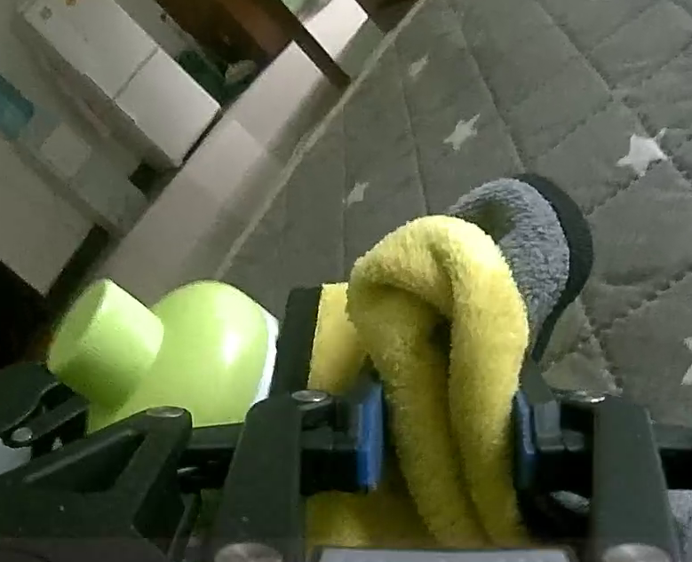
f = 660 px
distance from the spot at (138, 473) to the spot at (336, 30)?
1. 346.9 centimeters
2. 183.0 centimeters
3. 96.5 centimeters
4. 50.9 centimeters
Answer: 1
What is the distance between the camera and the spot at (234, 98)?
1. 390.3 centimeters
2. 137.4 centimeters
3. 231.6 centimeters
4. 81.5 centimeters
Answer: 1
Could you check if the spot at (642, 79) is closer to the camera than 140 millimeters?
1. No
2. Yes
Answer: 1
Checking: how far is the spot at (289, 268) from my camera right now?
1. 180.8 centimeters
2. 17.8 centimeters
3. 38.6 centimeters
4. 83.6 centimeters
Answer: 3
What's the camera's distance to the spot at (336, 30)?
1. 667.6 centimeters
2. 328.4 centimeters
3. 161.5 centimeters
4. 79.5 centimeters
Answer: 2
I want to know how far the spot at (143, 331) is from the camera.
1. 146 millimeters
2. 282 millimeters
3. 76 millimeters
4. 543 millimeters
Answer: 1
